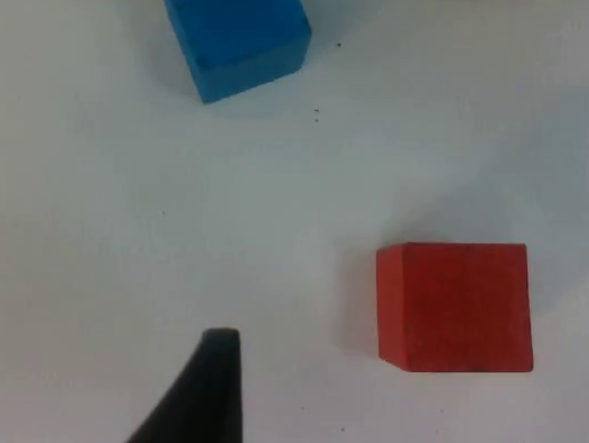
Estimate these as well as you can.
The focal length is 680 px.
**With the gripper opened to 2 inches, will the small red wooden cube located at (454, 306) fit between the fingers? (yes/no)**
No

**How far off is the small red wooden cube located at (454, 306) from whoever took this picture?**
Around 10.3 inches

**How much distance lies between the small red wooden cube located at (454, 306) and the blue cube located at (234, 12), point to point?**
Around 5.7 inches

